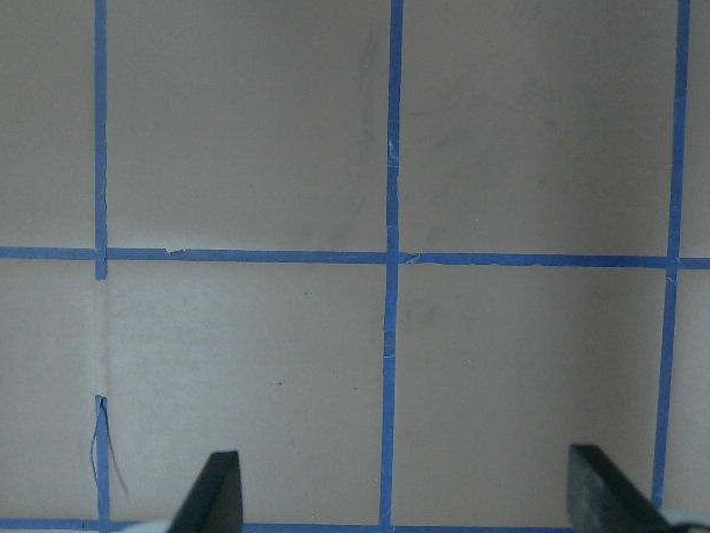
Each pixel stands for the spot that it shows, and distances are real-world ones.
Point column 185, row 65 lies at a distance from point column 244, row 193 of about 4.5 inches.
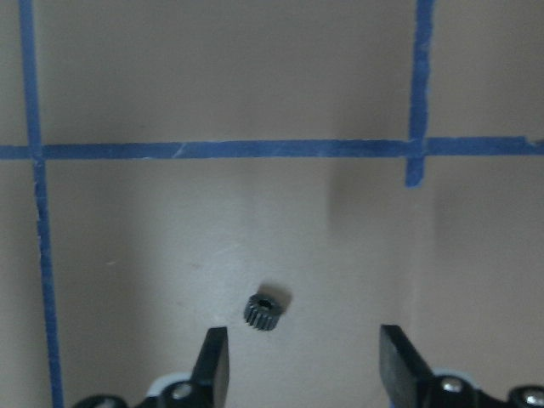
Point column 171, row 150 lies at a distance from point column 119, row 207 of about 2.1 inches.
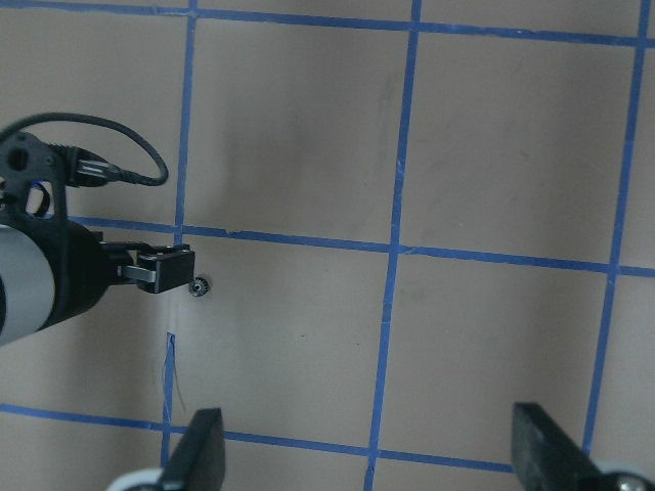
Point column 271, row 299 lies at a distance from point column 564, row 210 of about 12.5 inches.
